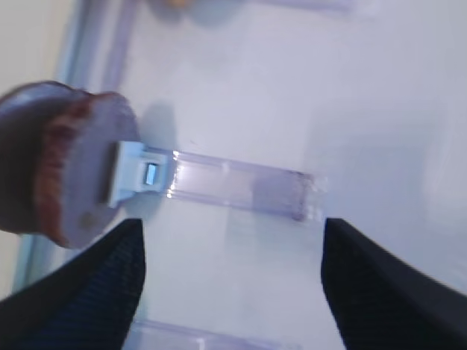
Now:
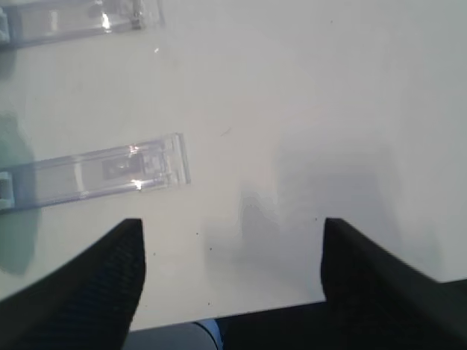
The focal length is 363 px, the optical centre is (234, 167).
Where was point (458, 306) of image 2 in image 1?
on the gripper
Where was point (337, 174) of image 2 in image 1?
out of view
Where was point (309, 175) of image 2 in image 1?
out of view
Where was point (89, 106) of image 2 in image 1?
[222, 284]
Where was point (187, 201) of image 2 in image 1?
out of view
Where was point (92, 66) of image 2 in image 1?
[238, 243]
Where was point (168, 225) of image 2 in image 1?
out of view
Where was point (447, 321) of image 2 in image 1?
on the gripper
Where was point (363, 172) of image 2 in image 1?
out of view
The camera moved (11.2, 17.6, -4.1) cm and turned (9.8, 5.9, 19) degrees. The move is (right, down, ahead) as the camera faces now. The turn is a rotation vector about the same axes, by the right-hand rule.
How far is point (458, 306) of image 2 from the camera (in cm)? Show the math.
Match in image 1: it moves with the camera, so can't triangulate
Depth ≈ 6.9 cm
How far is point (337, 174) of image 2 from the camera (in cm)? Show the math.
Match in image 1: out of view, so can't triangulate
Depth ≈ 27.7 cm
